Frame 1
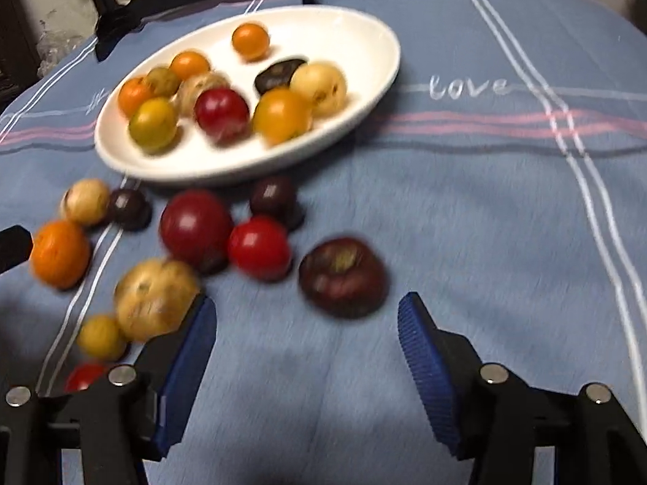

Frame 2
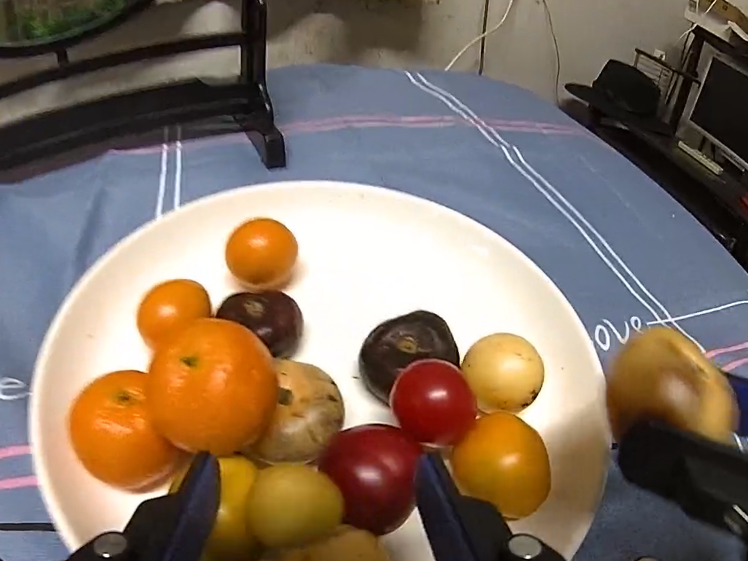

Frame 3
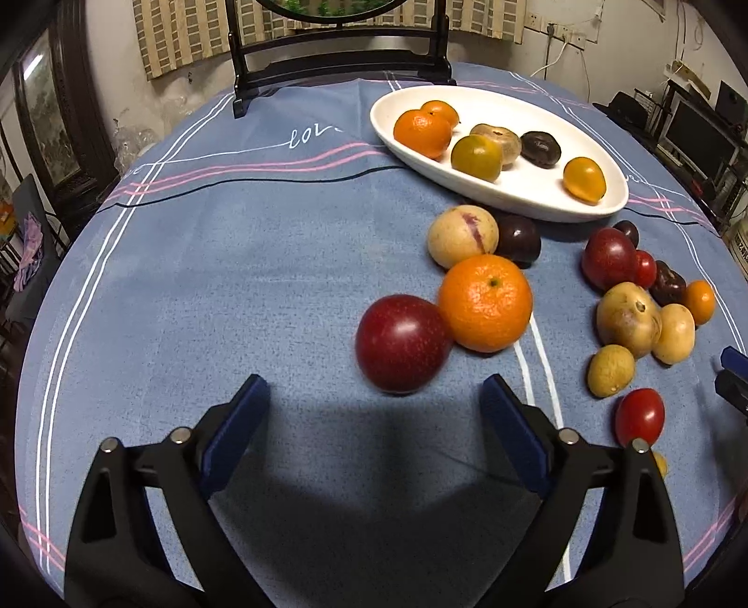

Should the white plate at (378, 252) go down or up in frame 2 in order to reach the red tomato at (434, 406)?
down

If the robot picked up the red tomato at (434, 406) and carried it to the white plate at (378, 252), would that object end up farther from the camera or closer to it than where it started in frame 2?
farther

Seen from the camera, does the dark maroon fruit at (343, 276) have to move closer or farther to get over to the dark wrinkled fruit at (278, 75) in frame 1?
farther

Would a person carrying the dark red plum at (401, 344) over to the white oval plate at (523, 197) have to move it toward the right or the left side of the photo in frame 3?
right

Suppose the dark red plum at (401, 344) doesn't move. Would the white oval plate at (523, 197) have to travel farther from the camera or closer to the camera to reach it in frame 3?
closer

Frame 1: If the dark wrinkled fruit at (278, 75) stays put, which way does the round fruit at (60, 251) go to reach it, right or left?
right

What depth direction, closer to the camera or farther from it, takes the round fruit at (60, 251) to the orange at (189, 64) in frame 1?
farther

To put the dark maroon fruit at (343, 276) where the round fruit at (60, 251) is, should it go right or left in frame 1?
left

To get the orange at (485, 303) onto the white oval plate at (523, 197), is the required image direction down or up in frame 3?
up

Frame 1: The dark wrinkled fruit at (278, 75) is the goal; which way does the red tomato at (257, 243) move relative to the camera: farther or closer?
farther

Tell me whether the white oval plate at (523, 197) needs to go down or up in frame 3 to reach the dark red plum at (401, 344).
down

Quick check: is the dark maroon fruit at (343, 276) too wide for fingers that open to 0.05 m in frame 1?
no

